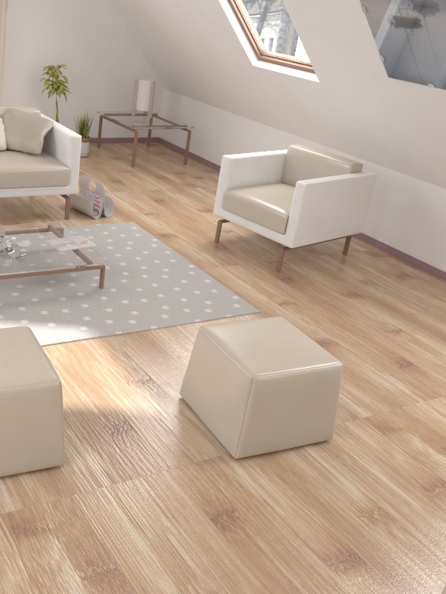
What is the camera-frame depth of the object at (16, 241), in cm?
409.9
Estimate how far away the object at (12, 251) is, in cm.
395.4
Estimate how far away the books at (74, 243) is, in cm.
422.6
